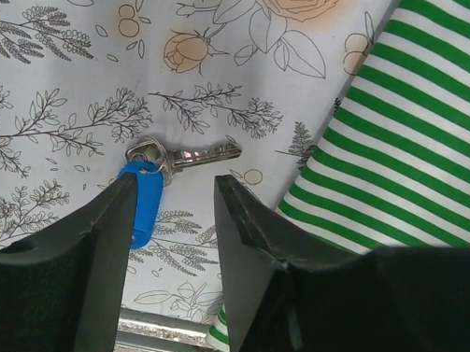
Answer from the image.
Distance between end-effector fingertips and the green-and-white striped cloth seen at (391, 176)? (Unit: m) A rough figure will do.
approx. 0.10m
what is distance of the blue-tagged key seen at (154, 164) to the camera
(Unit: m) A rough figure will do.
approx. 0.17m
The blue-tagged key seen at (154, 164) sideways from the fingers: how far? (Unit: m) A rough figure will do.
0.01m left
